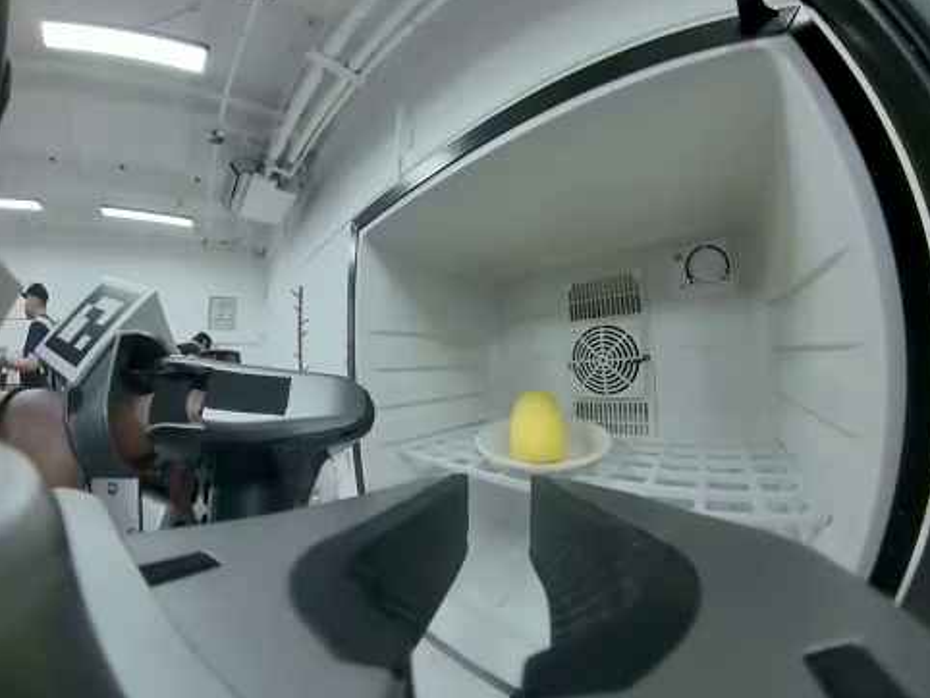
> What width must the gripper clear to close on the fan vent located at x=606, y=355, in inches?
3.2 inches
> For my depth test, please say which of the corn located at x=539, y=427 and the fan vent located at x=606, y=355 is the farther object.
the fan vent
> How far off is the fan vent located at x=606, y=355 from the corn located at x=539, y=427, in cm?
15.5 centimeters
